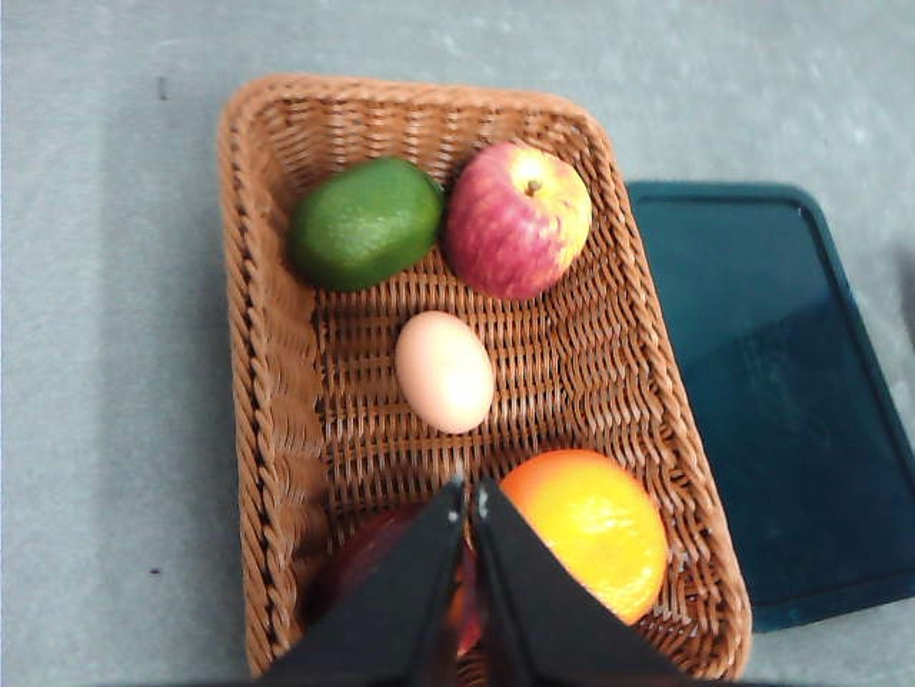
Q: If the green bumpy fruit at (366,222) rolls and bumps the red-yellow apple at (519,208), does the red-yellow apple get pushed left or right as the camera sees it?
[A] left
[B] right
A: B
Q: Printing this photo line by line beginning at the top, would the green bumpy fruit at (366,222) start printing later than the orange fruit at (586,507)?
[A] yes
[B] no
A: B
Q: If the arms must not cross, with one working from the image's left and the other from its right, which object goes to the left arm, the green bumpy fruit at (366,222) or the red-yellow apple?
[A] the red-yellow apple
[B] the green bumpy fruit
A: B
